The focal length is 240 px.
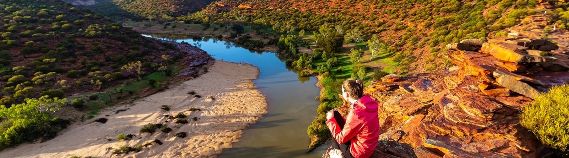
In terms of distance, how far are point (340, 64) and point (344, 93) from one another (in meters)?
37.0

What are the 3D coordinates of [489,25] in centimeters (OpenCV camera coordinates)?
(3023, -782, 3316)

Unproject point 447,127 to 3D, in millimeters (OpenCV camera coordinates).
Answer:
(7026, 2057, 9818)

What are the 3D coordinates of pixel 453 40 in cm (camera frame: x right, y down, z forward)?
(2403, -540, 3227)

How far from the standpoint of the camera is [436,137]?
9.52 meters

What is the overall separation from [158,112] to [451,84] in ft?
95.0

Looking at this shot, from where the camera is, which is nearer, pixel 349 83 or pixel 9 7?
pixel 349 83

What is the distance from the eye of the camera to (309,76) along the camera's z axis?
135 ft

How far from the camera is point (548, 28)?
82.7 feet

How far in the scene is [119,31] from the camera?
5791 centimetres

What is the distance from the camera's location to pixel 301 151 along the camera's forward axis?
848 inches

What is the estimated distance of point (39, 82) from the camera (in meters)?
32.6

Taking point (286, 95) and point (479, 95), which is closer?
point (479, 95)

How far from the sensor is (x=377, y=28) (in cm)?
5236

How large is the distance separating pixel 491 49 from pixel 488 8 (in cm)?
3669

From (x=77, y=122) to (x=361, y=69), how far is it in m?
34.0

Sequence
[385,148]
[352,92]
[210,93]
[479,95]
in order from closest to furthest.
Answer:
[352,92], [385,148], [479,95], [210,93]

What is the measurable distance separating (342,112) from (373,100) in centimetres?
1742

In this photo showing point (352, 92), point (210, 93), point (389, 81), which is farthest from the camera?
point (210, 93)

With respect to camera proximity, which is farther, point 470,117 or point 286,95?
point 286,95

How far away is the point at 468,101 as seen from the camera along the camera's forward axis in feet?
33.4

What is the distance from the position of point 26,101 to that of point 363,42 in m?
51.4

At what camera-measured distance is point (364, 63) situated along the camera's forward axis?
38655 mm
